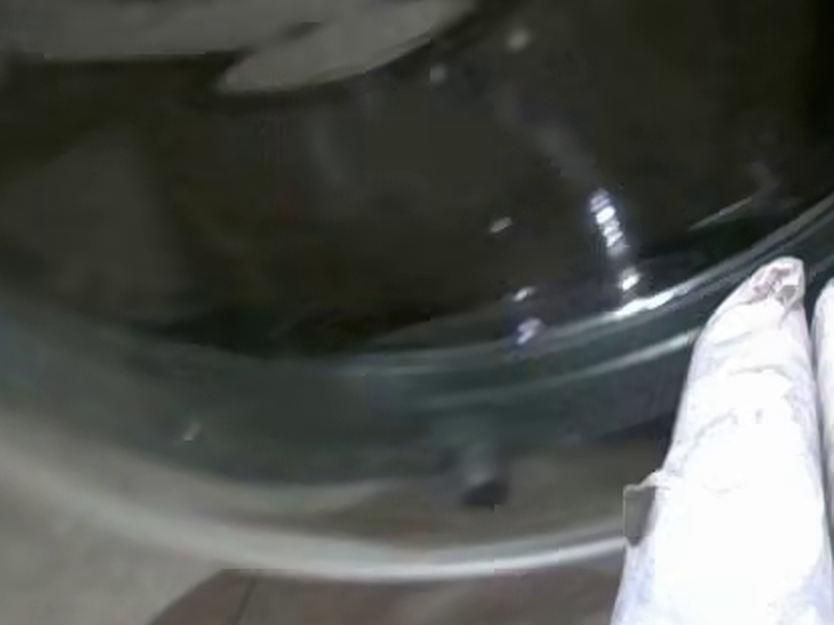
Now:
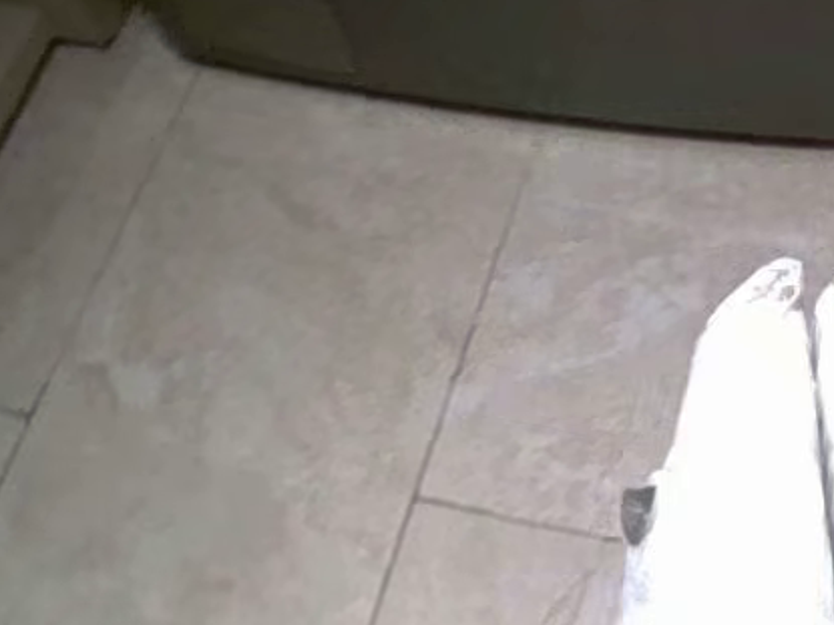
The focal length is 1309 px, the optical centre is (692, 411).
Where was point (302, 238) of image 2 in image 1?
[0, 548]
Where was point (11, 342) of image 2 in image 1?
out of view
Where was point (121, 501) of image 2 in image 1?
out of view
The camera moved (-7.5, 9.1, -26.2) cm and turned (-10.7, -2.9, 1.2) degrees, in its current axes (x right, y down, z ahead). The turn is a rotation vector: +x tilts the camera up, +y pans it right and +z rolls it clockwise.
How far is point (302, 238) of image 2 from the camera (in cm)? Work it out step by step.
In image 1: (0, 548)
Lens distortion: small
Corrected for the turn = (0, 548) rotated by (10.7, 2.9, -1.2) degrees = (85, 316)
Disparity in x = 85 - 302 = -217 px
Pixels from centre = 85 - 692 = -607 px
Depth = (focal length * move right - pixels from centre * move ahead) / disparity = (1309 * (-7.5) - (-607) * (-26.2)) / (-217) = (-9817.5 - 15903.4) / (-217) = -25720.9 / (-217) = 118.5 cm
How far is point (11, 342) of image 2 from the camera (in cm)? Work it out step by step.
In image 1: out of view, so can't triangulate
Estimated depth ≈ 113.1 cm
